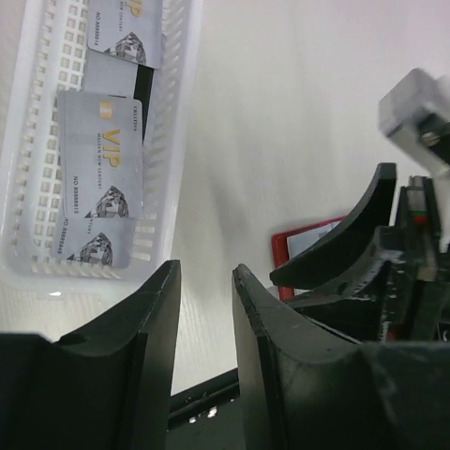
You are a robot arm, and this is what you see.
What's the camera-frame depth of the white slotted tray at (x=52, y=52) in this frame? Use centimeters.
24 cm.
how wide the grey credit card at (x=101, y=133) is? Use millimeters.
55 mm.
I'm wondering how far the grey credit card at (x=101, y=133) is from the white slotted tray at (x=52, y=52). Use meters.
0.06 m.
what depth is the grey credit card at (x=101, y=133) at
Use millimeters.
253 mm.
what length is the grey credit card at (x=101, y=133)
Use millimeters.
85 mm.
